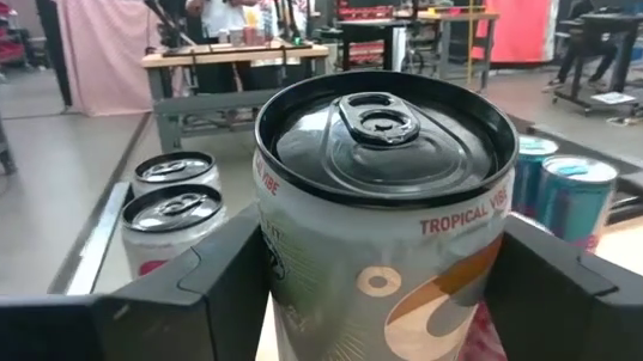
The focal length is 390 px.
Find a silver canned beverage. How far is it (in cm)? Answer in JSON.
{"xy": [386, 153], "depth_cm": 7.4}
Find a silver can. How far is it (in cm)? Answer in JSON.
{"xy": [181, 167], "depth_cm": 26.8}
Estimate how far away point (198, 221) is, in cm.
20.2
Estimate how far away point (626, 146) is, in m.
3.111
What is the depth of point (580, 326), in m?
0.063
